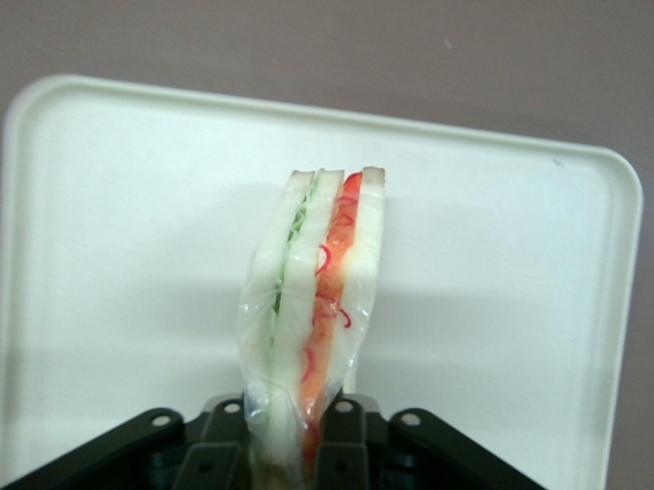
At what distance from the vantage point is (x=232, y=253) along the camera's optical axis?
0.24 metres

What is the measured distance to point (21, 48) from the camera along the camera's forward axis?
218 mm

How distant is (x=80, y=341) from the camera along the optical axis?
0.23 m

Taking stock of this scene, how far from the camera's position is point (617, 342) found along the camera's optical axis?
0.890ft

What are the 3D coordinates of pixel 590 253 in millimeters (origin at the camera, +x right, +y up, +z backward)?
(176, -2, -267)

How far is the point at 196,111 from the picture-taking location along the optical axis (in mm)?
230

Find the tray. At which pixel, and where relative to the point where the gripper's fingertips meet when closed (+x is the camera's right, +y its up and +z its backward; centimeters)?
(123, 256), offset (-10.8, 4.9, -6.5)

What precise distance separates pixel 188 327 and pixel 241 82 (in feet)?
0.49

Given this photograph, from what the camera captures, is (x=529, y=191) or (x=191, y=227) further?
(x=529, y=191)

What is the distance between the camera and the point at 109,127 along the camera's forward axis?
0.22 metres

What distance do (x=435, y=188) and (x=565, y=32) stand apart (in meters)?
0.14

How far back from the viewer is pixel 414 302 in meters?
0.25

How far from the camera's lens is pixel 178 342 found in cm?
23.6

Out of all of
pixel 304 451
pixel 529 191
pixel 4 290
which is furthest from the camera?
pixel 529 191

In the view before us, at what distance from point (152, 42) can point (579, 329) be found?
1.069ft

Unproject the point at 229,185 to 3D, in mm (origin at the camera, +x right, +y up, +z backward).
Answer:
(-59, 39, -234)

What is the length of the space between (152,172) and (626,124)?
308 millimetres

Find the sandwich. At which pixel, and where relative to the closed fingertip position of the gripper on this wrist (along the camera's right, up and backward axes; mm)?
[317, 306], offset (8, 34, 36)

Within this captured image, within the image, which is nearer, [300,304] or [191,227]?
[300,304]
